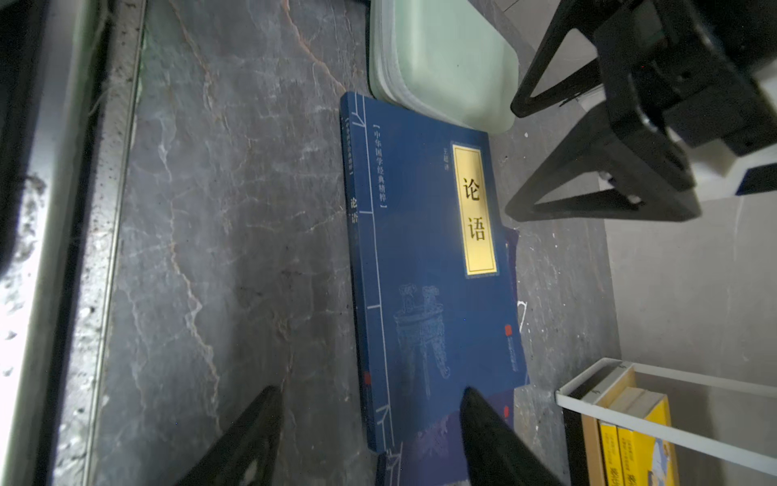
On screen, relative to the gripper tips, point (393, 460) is lower.
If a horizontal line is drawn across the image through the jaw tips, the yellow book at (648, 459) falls below it.
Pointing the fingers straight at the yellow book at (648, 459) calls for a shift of 29.0 cm to the right and 22.5 cm down.
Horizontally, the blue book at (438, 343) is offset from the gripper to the right.
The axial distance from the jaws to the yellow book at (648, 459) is 9.3 cm.
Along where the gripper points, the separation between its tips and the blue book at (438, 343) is 6.4 cm.
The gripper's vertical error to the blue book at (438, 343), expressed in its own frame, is 4.2 cm down.
